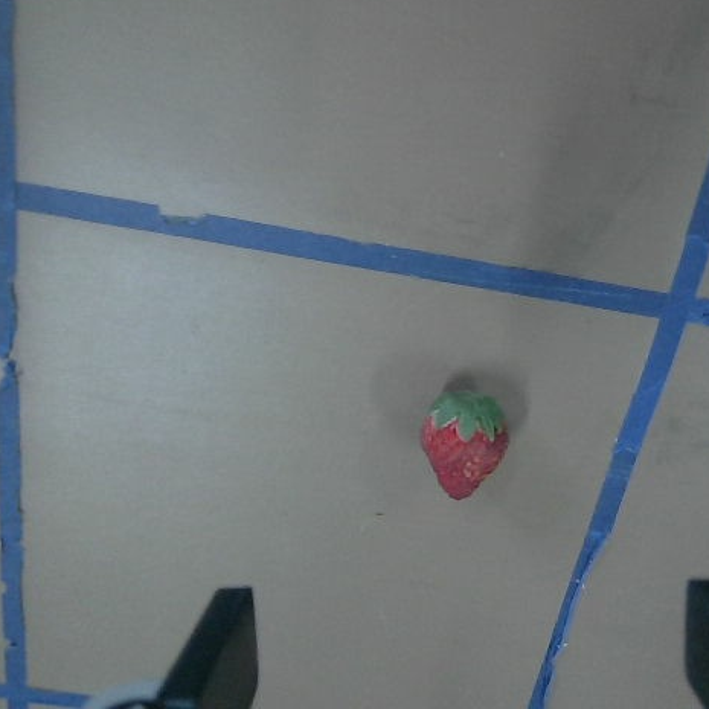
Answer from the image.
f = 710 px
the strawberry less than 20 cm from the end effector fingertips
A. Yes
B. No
A. Yes
